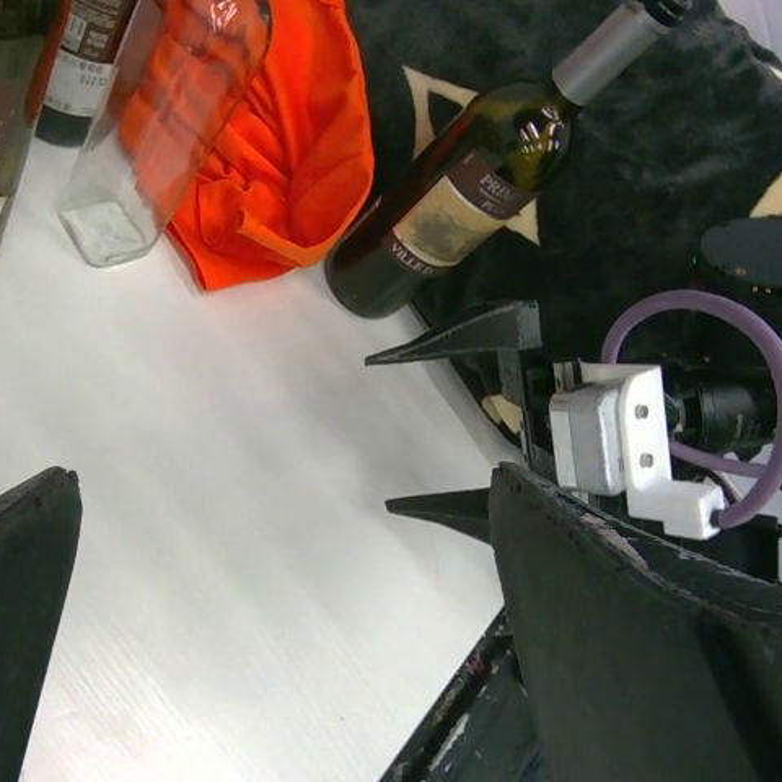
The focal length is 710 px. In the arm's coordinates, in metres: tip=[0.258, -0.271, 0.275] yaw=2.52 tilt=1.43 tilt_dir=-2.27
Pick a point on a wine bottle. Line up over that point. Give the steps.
Wine bottle: at (85, 69)
Going straight down, the gripper lands at: (40, 667)
Gap right in the picture ≈ -0.047 m (measured in the arm's xy plane; from this camera angle, the point appears right of the landing spot)
Gap up in the picture ≈ 0.332 m
Picture right, in the arm's axes = (cos(yaw), sin(yaw)) = (cos(2.52), sin(2.52)) = (-0.813, 0.582)
Picture up, in the arm's axes = (-sin(yaw), cos(yaw)) = (-0.582, -0.813)
Move = gap right · picture right + gap up · picture up = -0.047 · (-0.813, 0.582) + 0.332 · (-0.582, -0.813) = (-0.155, -0.297) m
New position = tip + move = (0.258, -0.271) + (-0.155, -0.297) = (0.103, -0.568) m
Length of the move = √((-0.155)² + (-0.297)²) = 0.335 m
Lined up before moving (within 0.02 m)? 0.335 ≥ 0.02, so no
